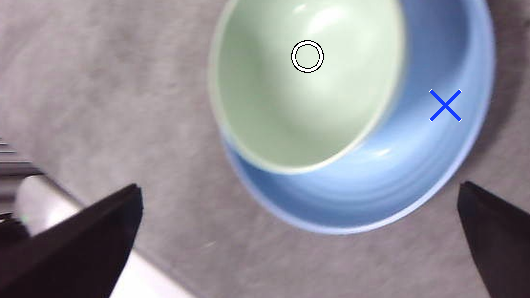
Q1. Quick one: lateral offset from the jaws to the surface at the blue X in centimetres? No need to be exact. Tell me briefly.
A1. 9 centimeters right, roughly.

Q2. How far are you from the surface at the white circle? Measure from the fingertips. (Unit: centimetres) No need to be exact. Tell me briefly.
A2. 20 centimeters.

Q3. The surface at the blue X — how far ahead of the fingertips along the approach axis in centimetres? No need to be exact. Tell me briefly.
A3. I'd say 13 centimeters.

